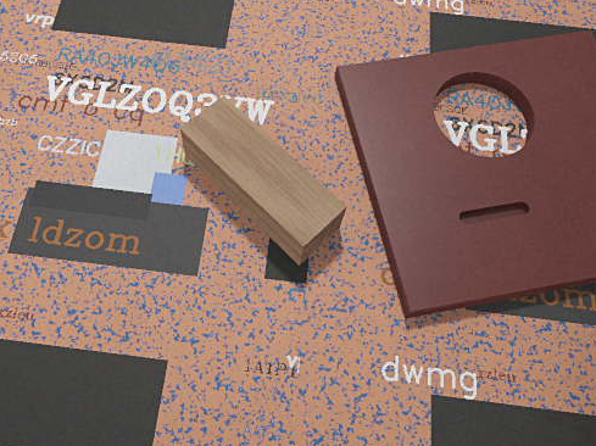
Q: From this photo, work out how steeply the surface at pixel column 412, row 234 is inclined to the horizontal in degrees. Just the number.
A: 0
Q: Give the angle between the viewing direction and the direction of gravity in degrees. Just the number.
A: 23
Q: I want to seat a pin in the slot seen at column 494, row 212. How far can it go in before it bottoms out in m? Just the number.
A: 0.004
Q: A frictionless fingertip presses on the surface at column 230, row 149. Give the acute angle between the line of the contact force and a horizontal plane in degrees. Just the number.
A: 90
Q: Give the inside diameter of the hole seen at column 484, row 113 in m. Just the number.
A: 0.045
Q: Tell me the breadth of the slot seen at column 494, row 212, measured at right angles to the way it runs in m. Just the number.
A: 0.006
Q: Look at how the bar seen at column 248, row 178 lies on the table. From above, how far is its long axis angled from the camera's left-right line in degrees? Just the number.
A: 45
